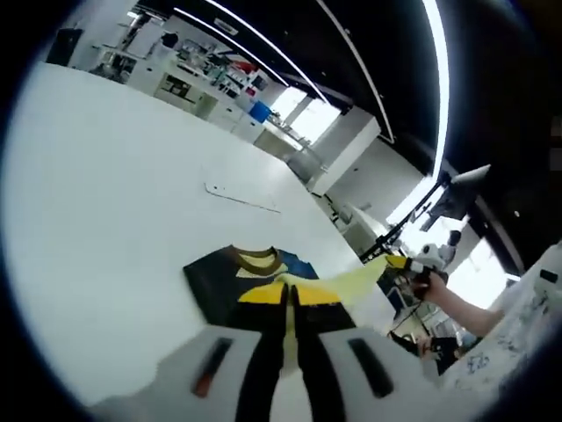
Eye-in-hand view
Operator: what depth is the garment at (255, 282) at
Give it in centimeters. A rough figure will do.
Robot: 32 cm
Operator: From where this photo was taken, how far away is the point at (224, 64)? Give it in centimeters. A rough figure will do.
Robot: 430 cm
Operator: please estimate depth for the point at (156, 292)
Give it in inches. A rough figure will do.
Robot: 7 in
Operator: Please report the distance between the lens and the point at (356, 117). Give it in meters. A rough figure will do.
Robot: 4.07 m
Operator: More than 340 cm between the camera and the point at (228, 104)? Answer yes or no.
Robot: No
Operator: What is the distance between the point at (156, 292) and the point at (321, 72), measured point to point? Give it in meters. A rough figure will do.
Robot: 5.26 m
